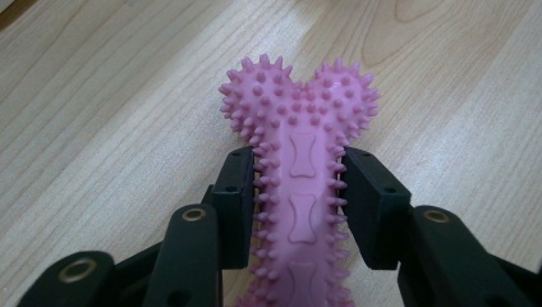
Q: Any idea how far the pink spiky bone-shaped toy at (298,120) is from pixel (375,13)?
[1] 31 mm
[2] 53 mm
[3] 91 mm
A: 3
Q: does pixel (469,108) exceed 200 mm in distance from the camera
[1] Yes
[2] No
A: 2
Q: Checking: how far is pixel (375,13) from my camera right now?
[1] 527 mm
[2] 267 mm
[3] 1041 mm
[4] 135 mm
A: 4
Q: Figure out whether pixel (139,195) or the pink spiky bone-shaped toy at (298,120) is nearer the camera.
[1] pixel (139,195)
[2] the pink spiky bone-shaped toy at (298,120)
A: 2
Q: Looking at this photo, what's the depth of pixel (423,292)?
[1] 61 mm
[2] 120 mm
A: 1
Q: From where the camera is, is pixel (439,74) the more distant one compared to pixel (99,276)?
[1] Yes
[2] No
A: 1
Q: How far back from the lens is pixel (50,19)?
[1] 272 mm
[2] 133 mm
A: 2
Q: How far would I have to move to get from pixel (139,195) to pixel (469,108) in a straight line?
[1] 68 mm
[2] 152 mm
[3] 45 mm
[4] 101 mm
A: 2
